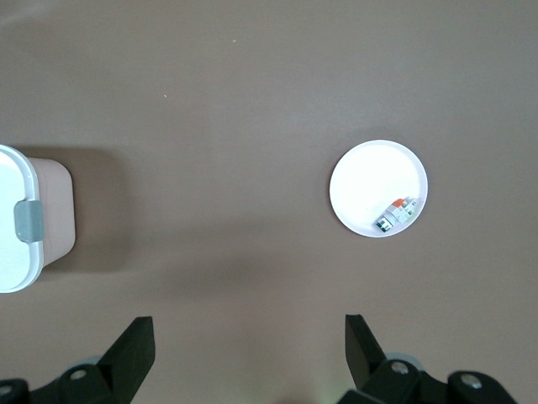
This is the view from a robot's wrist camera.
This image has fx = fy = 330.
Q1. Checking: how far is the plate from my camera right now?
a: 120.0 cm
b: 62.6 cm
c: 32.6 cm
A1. b

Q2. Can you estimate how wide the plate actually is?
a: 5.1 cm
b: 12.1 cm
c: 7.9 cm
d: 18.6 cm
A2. d

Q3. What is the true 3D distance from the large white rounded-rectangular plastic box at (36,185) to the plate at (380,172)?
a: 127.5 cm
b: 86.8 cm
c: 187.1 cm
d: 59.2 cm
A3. d

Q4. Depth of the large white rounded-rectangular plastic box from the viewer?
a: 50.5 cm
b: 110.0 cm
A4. a

